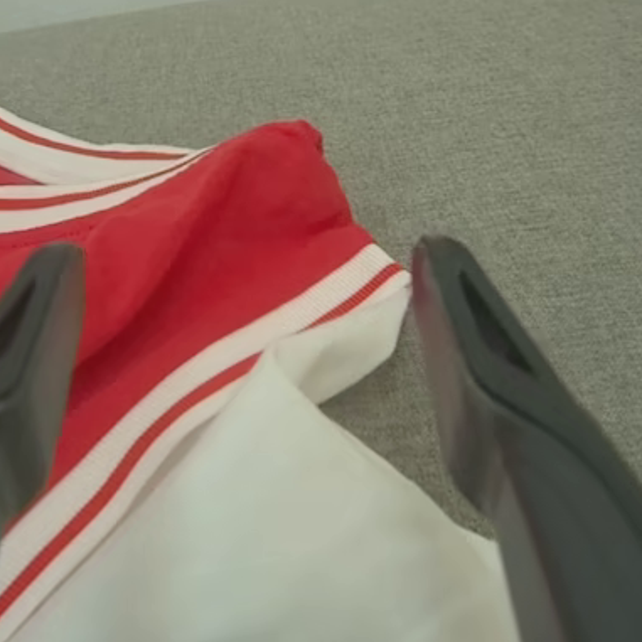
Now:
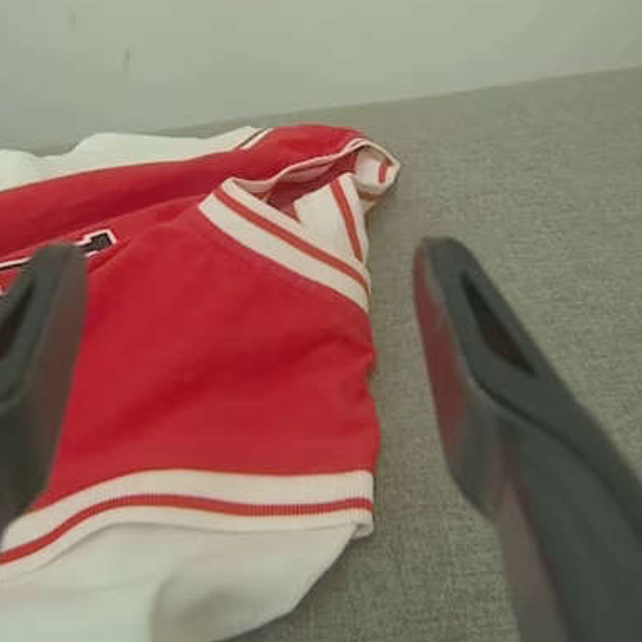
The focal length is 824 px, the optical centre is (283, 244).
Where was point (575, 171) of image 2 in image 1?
[537, 61]
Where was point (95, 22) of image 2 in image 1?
out of view
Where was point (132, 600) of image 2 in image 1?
out of view
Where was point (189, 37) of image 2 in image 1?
out of view
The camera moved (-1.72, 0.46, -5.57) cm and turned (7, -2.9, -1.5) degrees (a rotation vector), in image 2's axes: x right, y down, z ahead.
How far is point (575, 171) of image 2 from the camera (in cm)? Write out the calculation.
Same point in image 1: (537, 61)
Lens distortion: small
Without the rotation = (537, 61) rotated by (-7, 2.9, 1.5) degrees = (582, 169)
Parallax in x = 582 - 575 = 7 px, too small to triangulate
Estimated depth ~ 36.8 cm
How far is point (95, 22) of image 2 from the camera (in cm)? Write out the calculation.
Same point in image 1: out of view, so can't triangulate
Estimated depth ~ 59.9 cm
